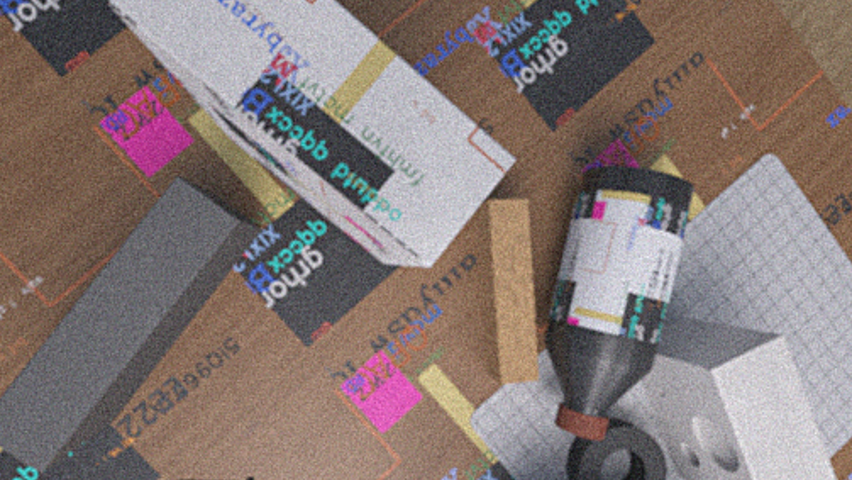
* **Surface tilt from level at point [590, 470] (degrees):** 1
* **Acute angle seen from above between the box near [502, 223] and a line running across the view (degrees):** 86
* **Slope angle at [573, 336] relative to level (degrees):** 56
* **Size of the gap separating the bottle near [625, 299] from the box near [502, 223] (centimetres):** 0.6
